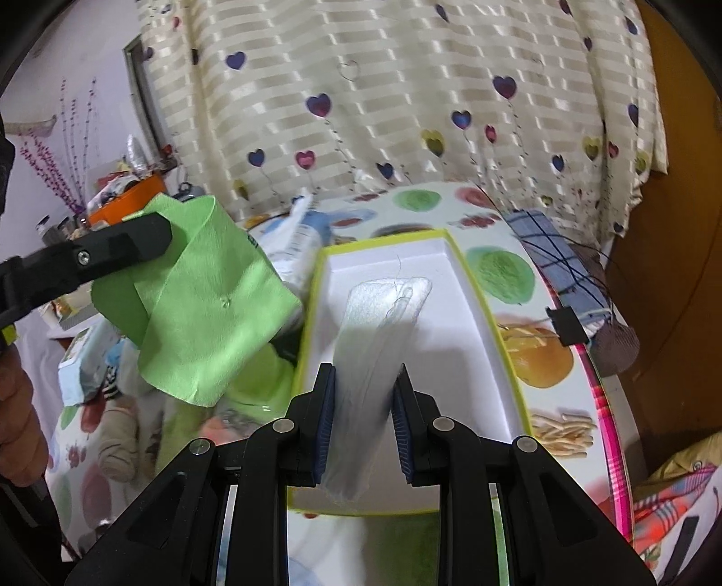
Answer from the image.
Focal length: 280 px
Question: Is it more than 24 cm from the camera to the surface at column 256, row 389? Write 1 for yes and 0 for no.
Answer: 0

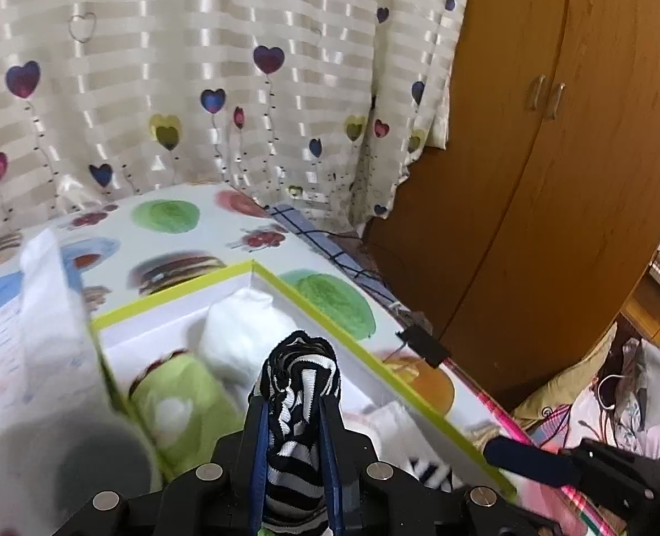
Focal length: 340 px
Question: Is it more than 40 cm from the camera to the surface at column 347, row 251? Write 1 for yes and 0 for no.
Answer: 1

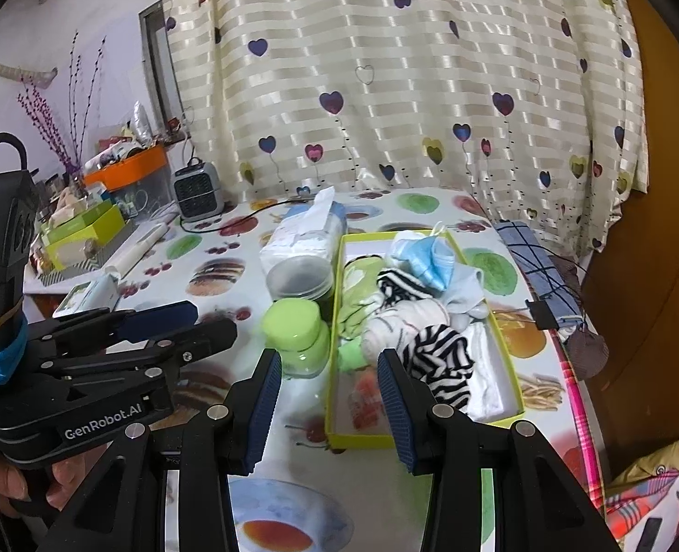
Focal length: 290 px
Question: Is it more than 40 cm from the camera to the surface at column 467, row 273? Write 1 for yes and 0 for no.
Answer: 0

